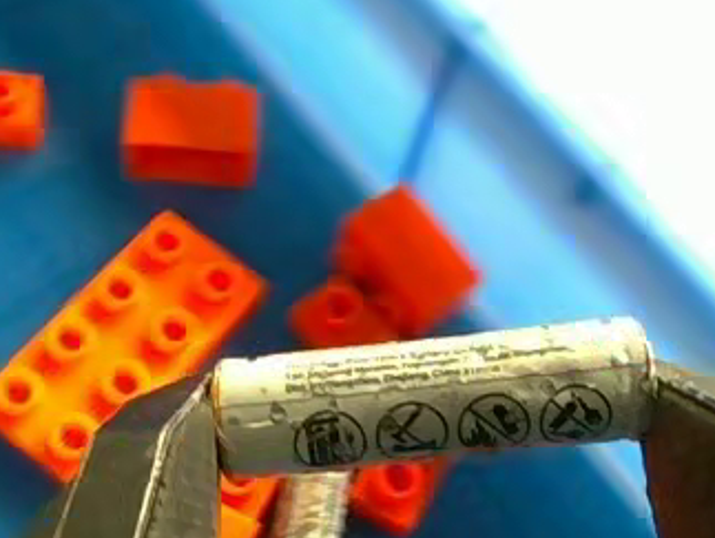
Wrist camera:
I need to know if the spot at (56,120) is closer than 10 cm to the camera.
a: No b: Yes
Answer: a
Find the distance between the spot at (631,291) and the camera.
a: 160.3 cm b: 35.8 cm c: 75.7 cm d: 16.9 cm
Answer: d
Determine the additional camera distance of the spot at (264,71) over the spot at (206,322).
a: 6.3 cm b: 3.9 cm
Answer: b
Could you estimate how far the spot at (144,218) is from the camera?
a: 13.3 cm b: 8.5 cm c: 21.0 cm
Answer: c
How far apart are the spot at (631,291) and the spot at (156,153) in real space, point to point?
a: 40.6 cm b: 5.9 cm c: 11.2 cm d: 21.4 cm
Answer: c
